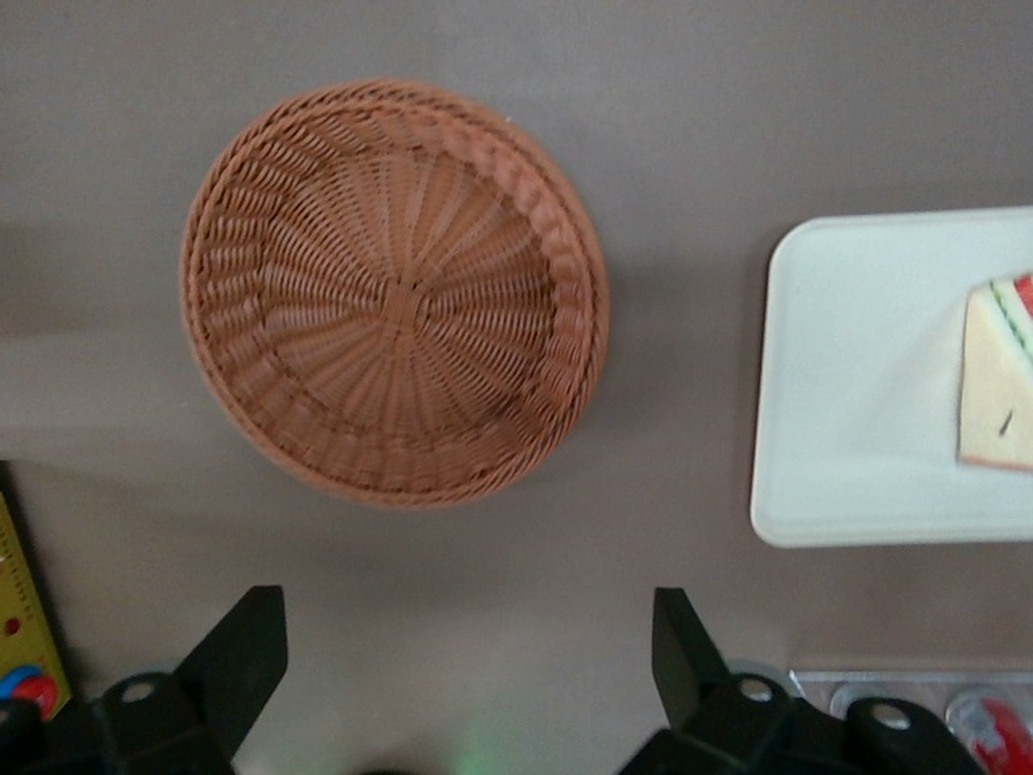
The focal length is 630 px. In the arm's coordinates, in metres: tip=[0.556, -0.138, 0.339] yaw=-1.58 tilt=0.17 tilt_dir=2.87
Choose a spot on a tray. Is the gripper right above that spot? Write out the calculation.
Tray: at (840, 404)
Where the gripper would land: (520, 325)
Error right in the image ≈ 0.251 m
Error up in the image ≈ -0.065 m
Image right, in the arm's axes = (cos(yaw), sin(yaw)) = (cos(-1.58), sin(-1.58)) = (-0.009, -1.000)
Image up, in the arm's axes = (-sin(yaw), cos(yaw)) = (1.000, -0.009)
Move = error right * image right + error up * image up = 0.251 * (-0.009, -1.000) + (-0.065) * (1.000, -0.009) = (-0.067, -0.250) m
Target = tip + move = (0.556, -0.138) + (-0.067, -0.250) = (0.489, -0.388) m
Distance to move = sqrt((-0.067)^2 + (-0.250)^2) = 0.259 m
Lined up (within 0.02 m)? 0.259 >= 0.02, so no
